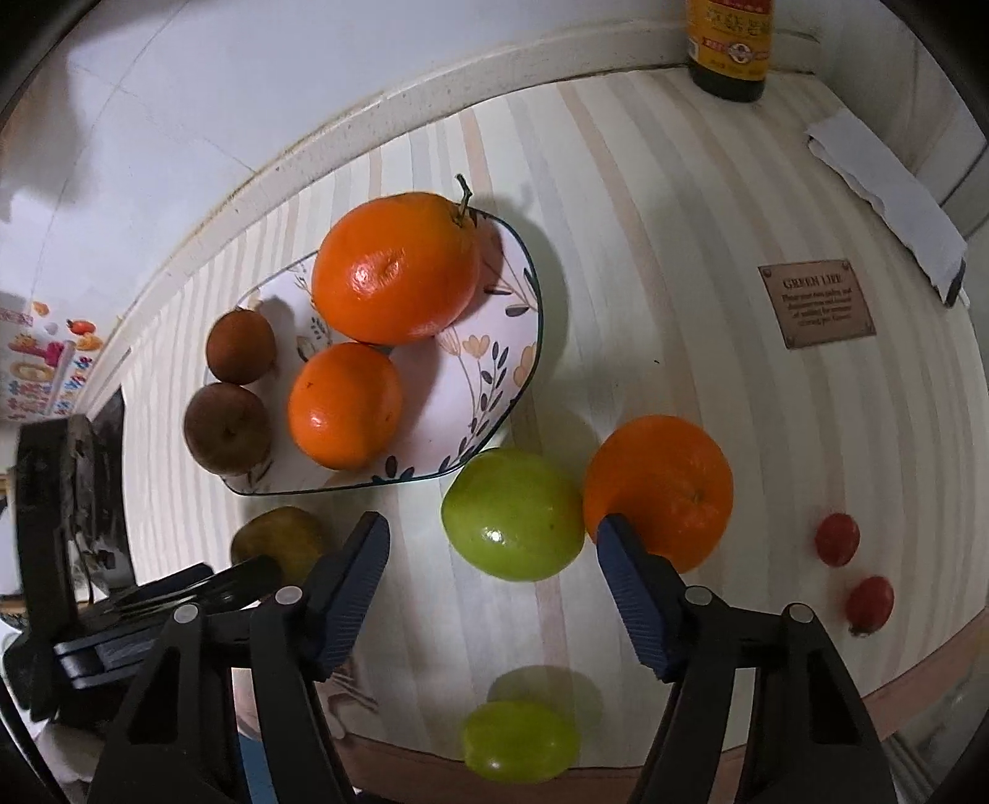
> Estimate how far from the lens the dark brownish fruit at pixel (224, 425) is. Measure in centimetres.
19 centimetres
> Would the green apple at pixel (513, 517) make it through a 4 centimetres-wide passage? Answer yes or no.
no
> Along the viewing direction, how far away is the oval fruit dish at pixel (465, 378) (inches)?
7 inches
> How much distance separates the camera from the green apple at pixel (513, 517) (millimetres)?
137 millimetres
